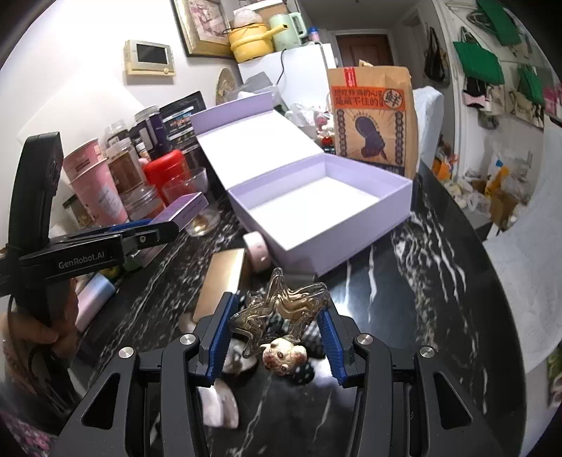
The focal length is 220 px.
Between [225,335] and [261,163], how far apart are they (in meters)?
0.37

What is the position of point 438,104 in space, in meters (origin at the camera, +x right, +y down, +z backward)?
(0.453, -0.378, -0.387)

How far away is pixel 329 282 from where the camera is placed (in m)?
0.24

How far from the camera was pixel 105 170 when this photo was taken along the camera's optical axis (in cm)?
27.0

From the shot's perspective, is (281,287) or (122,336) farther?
(122,336)

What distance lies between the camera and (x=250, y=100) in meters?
0.47

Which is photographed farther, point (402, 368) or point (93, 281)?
point (93, 281)

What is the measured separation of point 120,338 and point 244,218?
273mm

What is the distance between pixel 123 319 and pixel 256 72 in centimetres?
119.5

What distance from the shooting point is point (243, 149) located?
1.399ft

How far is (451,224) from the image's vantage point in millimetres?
253

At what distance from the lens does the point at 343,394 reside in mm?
139

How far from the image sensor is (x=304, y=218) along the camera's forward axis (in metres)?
0.35

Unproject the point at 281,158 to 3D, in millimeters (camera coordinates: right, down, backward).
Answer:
(9, -165, -414)

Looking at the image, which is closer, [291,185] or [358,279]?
[358,279]

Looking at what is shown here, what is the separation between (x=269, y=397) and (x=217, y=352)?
4.77 inches

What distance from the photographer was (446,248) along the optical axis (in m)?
0.22
